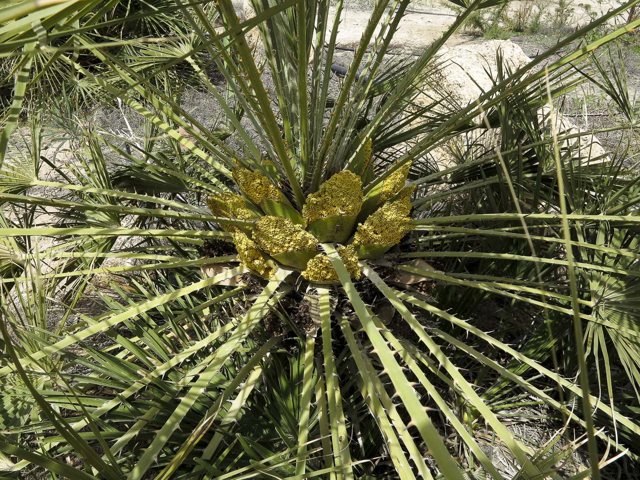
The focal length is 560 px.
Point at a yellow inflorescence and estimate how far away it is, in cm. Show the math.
Position in the image: (282, 236)
Opposite edges: (253, 229), (317, 244)
Size in the image = √((317 − 253)² + (244 − 229)²) = 66 px
True size ≈ 10.0 cm
Depth = focal length × true size ÷ size in the image = 560 × 10.0 ÷ 66 = 84.8 cm
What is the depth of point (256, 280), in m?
0.910
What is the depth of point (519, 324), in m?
1.036
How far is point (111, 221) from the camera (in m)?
0.952
